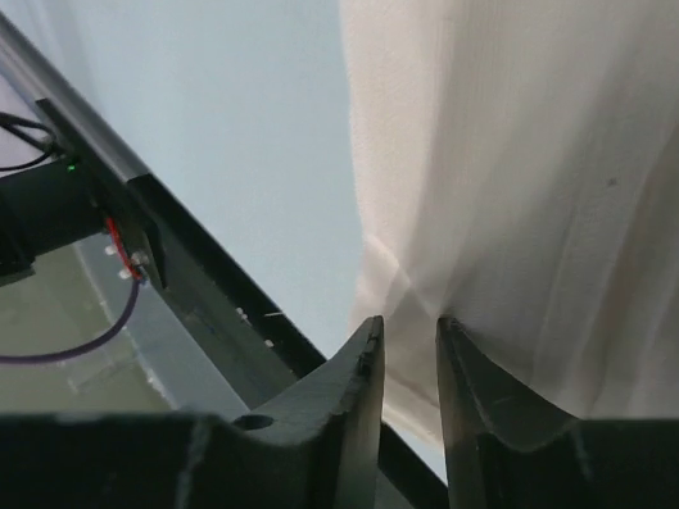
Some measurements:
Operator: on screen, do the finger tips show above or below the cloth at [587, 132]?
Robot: below
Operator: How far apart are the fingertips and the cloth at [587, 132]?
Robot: about 78 mm
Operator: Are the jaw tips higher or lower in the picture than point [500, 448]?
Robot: higher
